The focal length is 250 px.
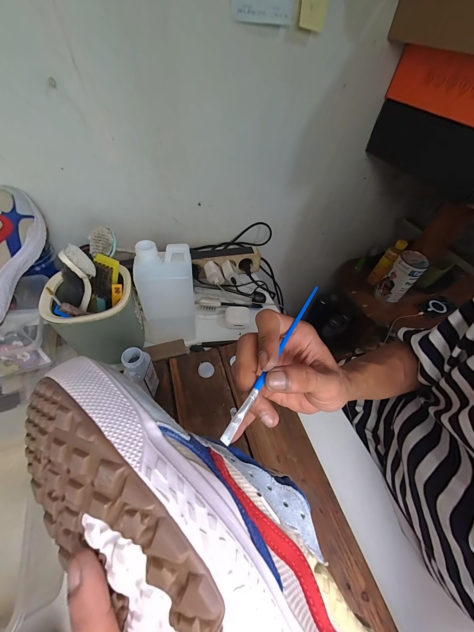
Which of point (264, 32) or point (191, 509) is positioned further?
point (264, 32)

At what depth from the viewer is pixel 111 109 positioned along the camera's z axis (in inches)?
17.51

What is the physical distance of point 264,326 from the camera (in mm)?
197

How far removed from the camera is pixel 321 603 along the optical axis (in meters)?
0.14

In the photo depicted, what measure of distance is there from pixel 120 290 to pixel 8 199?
0.904 feet

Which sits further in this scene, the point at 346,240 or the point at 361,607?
the point at 346,240

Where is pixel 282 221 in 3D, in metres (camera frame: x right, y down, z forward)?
(0.169, -0.349, 0.912)

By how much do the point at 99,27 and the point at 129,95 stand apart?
8.5cm

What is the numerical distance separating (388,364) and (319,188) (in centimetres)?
68.7

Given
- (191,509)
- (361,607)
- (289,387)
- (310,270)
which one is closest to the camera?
(191,509)

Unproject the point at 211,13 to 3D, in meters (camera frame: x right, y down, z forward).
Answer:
(-0.042, -0.498, 0.405)

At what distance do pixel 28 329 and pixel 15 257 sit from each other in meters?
0.12

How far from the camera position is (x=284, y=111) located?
0.75m

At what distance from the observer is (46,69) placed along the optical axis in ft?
1.21

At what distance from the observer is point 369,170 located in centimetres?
72.7

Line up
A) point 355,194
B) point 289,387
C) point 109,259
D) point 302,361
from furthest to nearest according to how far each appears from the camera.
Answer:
point 355,194
point 109,259
point 302,361
point 289,387

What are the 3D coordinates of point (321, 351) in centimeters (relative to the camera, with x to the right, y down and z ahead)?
(7.6, 3.3, 22.4)

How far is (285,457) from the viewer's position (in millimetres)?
349

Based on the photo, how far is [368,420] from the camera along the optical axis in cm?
44.1

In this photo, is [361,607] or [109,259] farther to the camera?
[109,259]

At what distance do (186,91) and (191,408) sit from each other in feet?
2.19

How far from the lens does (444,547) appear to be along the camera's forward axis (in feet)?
0.80

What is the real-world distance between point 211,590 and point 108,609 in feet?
0.19
